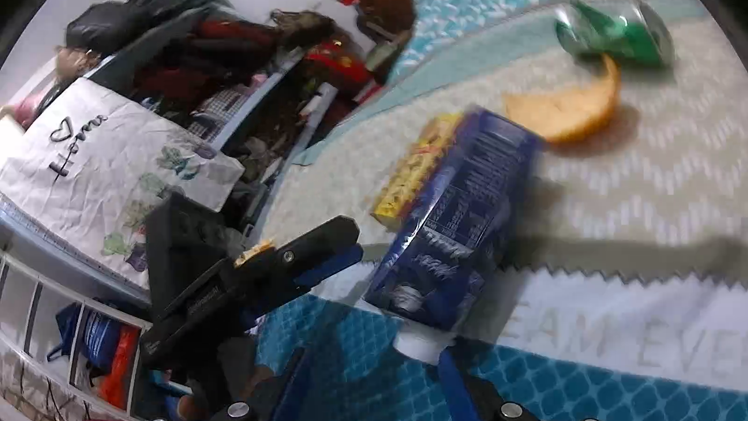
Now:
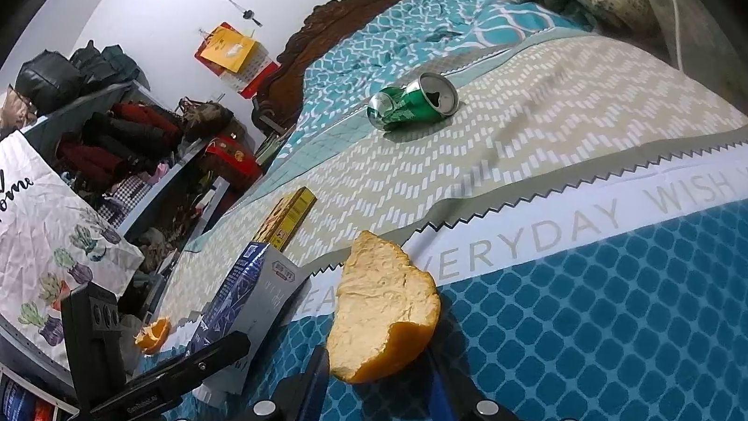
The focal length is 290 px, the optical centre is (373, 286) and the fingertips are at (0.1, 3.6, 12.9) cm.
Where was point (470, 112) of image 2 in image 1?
[696, 76]
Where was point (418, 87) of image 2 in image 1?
[640, 19]
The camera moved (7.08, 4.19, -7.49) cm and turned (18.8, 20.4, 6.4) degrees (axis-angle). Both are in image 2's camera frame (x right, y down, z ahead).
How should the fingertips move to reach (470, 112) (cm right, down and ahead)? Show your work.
In image 1: (696, 76)
Lens distortion: too large to triangulate
Estimated depth ~ 23.8 cm
Right of the camera ~ 9.7 cm
Down from the camera ~ -17.2 cm
From the fingertips = (right, down, depth) - fingertips = (9.7, -17.2, 23.8) - (0.1, 3.6, 12.9) = (9.6, -20.8, 10.9) cm
Between the fingers? no
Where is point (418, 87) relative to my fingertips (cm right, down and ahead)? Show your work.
In image 1: (640, 19)
Lens distortion: too large to triangulate
Estimated depth ~ 23.9 cm
Right of the camera ~ 4.6 cm
Down from the camera ~ -20.0 cm
From the fingertips = (right, down, depth) - fingertips = (4.6, -20.0, 23.9) - (0.1, 3.6, 12.9) = (4.5, -23.6, 11.0) cm
Between the fingers? no
